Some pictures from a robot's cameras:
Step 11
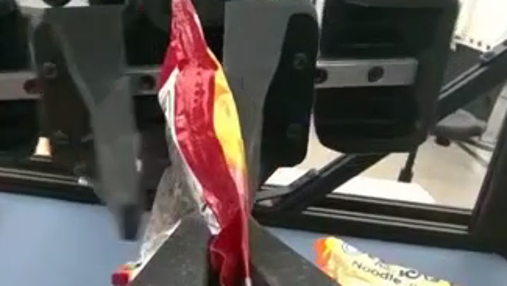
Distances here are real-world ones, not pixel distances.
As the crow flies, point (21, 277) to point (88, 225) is 100 millimetres.
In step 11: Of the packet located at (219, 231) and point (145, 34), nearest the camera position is the packet located at (219, 231).
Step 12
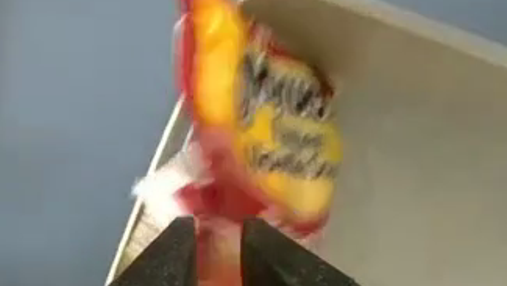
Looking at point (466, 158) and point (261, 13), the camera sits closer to point (261, 13).
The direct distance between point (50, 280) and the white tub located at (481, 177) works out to 206 millimetres.
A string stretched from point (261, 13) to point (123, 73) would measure 91 millimetres.
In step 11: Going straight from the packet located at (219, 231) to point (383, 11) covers 116 millimetres.
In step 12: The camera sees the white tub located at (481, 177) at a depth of 245 millimetres.
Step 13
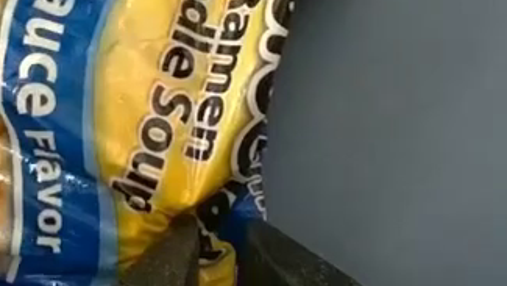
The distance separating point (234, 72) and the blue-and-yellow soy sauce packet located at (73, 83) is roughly 31 millimetres.
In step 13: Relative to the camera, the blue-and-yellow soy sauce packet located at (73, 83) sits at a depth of 93 millimetres.
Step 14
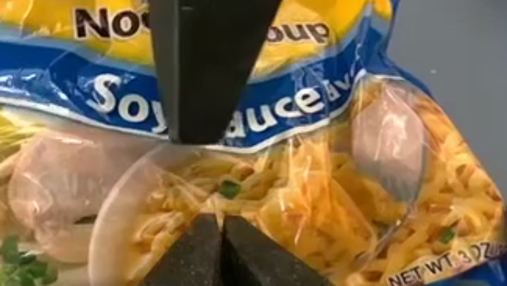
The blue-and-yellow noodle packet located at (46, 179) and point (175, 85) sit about 38 millimetres from each other.
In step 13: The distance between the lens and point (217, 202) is 100 millimetres.
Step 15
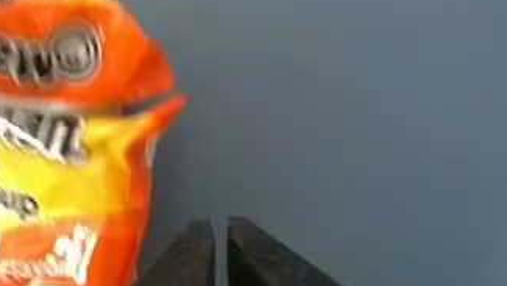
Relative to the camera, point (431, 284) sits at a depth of 207 millimetres.
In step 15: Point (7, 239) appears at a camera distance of 130 millimetres.
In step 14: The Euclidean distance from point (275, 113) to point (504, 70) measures 142 millimetres.
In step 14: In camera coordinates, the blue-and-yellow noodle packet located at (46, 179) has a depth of 101 millimetres.
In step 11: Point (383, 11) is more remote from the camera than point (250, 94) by 36 millimetres.
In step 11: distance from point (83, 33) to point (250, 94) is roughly 53 millimetres
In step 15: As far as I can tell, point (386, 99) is 215 millimetres from the camera.
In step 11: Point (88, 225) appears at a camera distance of 468 millimetres.
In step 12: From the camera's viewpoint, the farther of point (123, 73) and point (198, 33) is point (123, 73).
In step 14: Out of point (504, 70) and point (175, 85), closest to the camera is point (175, 85).
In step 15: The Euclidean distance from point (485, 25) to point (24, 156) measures 181 millimetres.
